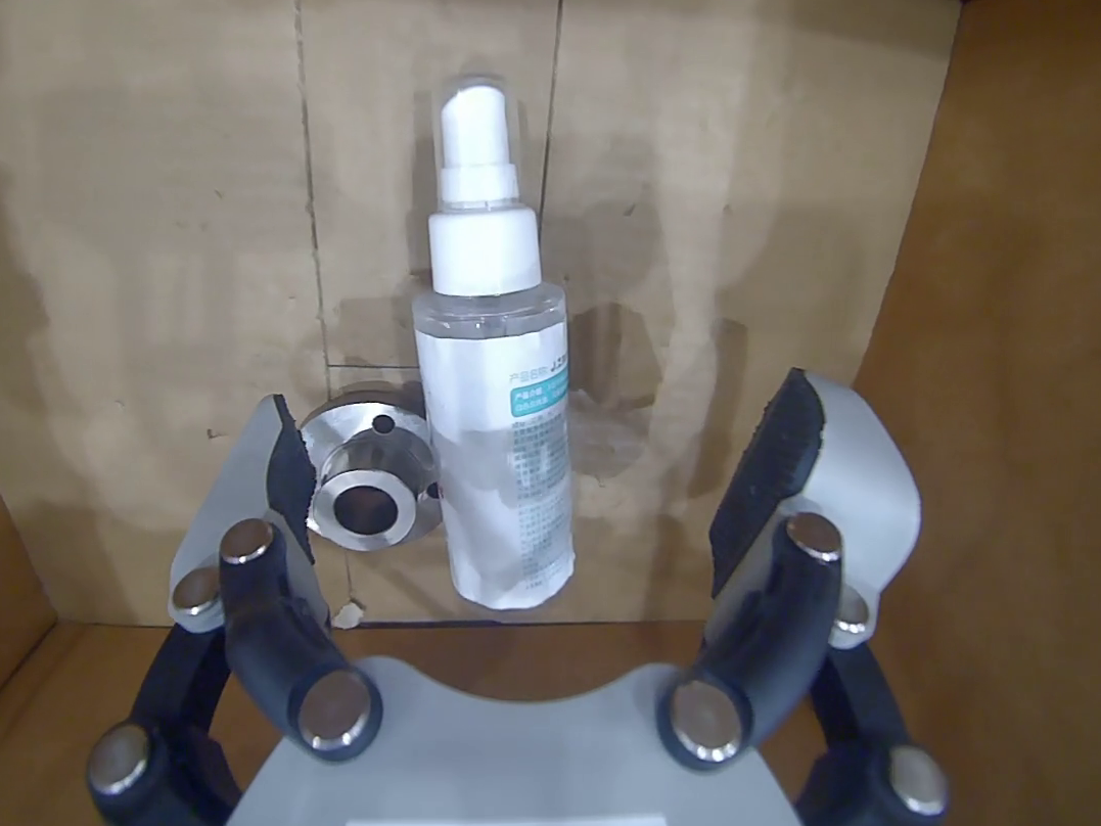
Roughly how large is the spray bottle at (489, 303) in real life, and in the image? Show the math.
True size ≈ 13.5 cm
Opposite edges: (482, 78), (499, 609)
Size in the image = √((499 - 482)² + (609 - 78)²) = 531 px
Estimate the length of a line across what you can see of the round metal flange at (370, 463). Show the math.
True size ≈ 4.9 cm
Opposite edges: (365, 392), (376, 549)
Size in the image = √((376 - 365)² + (549 - 392)²) = 157 px
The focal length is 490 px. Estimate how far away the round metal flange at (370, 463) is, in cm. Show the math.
Distance = focal length × true size / size in the image = 490 × 4.9 / 157 = 15.3 cm
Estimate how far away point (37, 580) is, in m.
0.17
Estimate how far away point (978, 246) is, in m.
0.12
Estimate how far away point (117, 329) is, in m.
0.14
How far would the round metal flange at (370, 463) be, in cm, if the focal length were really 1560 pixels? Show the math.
Distance = focal length × true size / size in the image = 1560 × 4.9 / 157 = 48.7 cm
